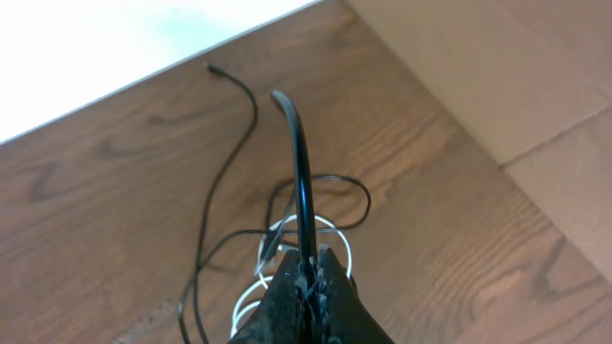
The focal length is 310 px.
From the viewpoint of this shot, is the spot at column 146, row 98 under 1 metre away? Yep
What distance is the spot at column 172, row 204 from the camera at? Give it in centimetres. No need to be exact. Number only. 40
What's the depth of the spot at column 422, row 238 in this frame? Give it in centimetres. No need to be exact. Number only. 41
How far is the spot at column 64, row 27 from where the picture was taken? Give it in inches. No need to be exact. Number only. 14
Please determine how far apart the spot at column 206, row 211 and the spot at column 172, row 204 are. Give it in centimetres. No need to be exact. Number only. 4
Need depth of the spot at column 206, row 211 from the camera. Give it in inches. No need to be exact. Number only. 16
